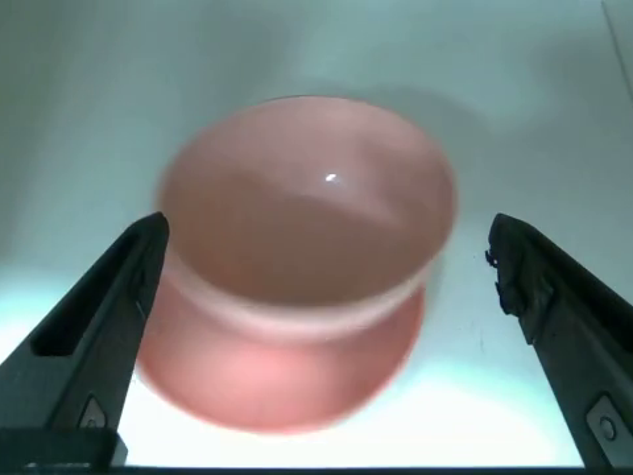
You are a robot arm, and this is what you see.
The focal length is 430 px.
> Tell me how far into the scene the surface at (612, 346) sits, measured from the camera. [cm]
7.8 cm.
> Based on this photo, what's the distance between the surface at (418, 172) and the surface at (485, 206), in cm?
8.2 cm.
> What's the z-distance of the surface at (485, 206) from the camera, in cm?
27.8 cm.
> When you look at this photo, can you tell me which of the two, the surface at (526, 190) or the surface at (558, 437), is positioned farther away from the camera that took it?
The surface at (526, 190).
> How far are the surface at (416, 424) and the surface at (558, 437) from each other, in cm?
6.3 cm.
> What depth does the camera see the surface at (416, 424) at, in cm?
20.3 cm.
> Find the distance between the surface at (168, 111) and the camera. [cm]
35.3 cm.
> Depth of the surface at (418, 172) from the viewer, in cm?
22.0 cm.
